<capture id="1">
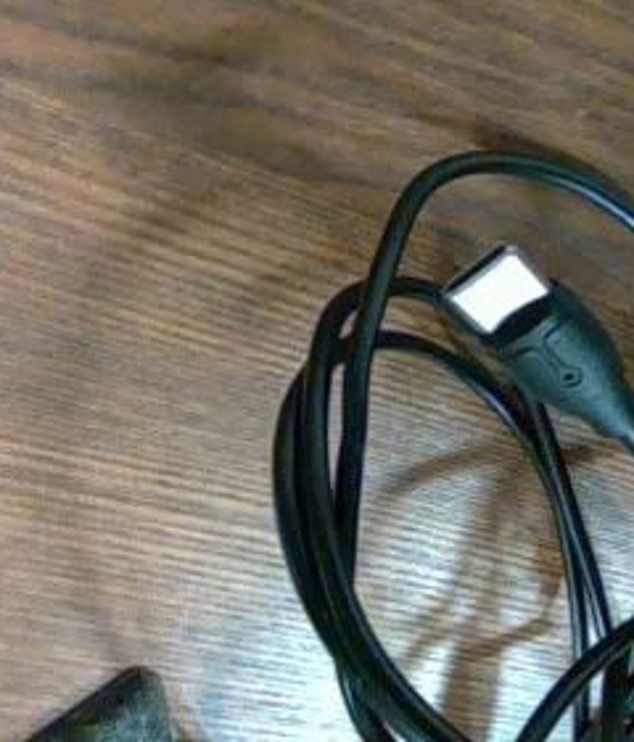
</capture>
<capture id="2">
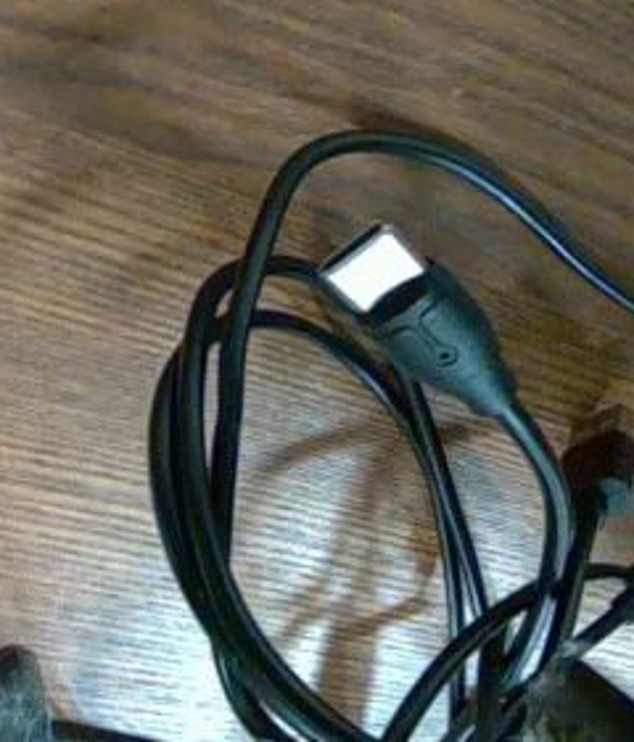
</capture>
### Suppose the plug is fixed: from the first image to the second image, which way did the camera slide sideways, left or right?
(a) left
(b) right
b

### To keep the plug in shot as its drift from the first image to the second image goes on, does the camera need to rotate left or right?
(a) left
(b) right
a

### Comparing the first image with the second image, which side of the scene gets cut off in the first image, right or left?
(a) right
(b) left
a

